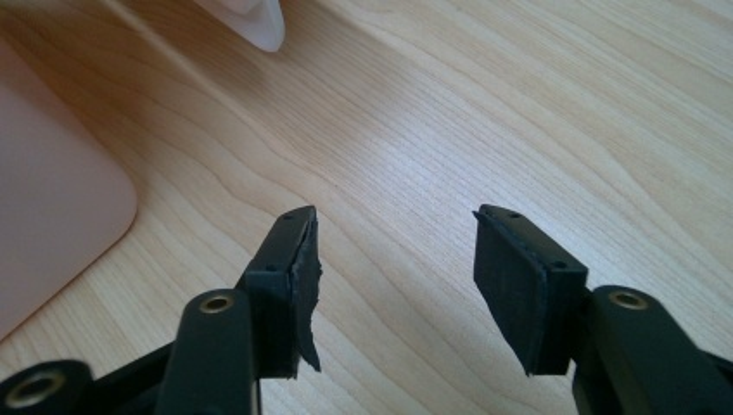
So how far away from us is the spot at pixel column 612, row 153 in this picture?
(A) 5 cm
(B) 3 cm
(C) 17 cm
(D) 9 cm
(C)
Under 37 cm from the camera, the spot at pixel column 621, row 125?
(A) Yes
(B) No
(A)
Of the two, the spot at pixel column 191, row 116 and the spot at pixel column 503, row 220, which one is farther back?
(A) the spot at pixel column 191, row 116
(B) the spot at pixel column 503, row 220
(A)
